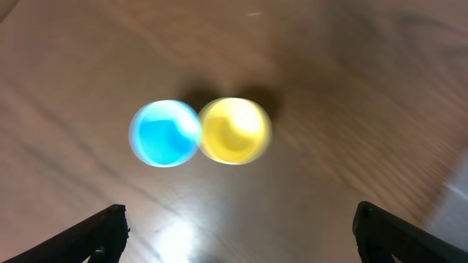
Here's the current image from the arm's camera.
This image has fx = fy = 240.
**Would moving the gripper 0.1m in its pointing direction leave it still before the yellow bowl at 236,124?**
yes

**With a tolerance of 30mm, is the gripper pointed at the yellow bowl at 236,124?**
no

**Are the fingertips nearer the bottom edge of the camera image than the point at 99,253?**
no

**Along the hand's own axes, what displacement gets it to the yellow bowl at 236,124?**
right by 0.001m, down by 0.073m, forward by 0.251m

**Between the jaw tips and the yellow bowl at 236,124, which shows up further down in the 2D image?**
the jaw tips

